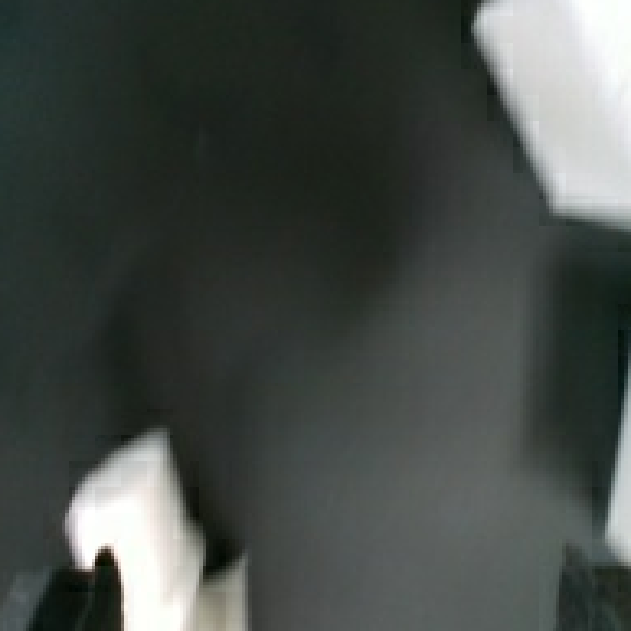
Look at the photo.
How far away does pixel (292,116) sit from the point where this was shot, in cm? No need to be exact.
Roughly 13 centimetres.

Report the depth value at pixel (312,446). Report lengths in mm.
Roughly 133 millimetres.

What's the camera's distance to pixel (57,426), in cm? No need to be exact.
Roughly 12 centimetres.

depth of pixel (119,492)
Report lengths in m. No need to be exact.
Roughly 0.11 metres.

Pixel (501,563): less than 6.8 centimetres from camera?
No.

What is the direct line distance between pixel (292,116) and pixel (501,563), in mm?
Roughly 89 millimetres.

